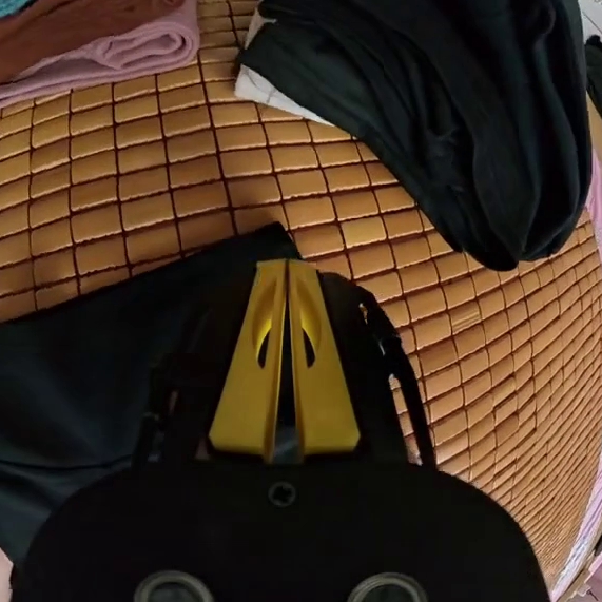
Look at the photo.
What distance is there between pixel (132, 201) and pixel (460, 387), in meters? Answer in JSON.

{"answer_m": 0.292}

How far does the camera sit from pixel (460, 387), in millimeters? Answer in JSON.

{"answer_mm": 227}

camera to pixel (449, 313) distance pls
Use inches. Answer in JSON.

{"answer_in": 8.9}

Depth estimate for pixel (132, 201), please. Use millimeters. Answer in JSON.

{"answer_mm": 176}

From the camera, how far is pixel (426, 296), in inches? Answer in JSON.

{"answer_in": 8.8}

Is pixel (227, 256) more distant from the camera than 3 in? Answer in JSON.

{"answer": true}

